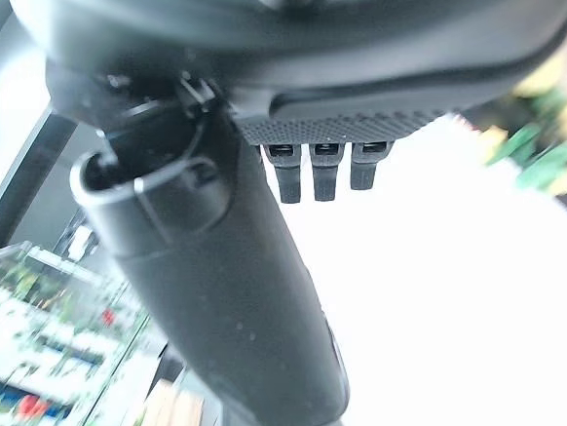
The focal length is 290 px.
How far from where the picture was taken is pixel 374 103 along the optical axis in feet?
0.20

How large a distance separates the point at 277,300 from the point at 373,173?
0.10 meters

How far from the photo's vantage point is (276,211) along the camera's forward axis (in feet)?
0.23

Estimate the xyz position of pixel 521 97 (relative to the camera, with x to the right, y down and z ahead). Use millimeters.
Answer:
(192, -93, 240)

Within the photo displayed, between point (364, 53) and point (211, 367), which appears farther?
point (211, 367)

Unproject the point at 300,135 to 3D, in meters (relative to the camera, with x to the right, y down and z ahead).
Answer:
(0.005, -0.022, 0.085)

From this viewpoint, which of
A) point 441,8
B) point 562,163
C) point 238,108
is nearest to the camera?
point 441,8

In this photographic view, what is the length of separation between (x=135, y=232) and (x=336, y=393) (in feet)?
0.26

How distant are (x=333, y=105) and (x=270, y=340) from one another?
0.187 feet

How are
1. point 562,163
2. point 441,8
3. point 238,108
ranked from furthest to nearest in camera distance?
1. point 562,163
2. point 238,108
3. point 441,8

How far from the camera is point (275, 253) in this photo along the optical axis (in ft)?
0.22

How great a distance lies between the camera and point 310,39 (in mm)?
45

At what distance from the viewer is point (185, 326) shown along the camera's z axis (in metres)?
0.07

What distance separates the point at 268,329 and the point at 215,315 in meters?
0.01

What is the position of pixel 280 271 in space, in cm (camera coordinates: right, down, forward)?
(-0.1, 1.4, 6.9)

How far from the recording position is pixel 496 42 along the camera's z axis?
0.05 meters

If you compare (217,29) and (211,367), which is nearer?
(217,29)

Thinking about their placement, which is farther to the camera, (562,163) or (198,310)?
(562,163)

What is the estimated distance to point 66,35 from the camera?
4.5 centimetres

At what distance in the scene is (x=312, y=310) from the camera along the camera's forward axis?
0.258ft

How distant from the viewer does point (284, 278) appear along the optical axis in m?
0.07

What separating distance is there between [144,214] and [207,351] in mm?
38
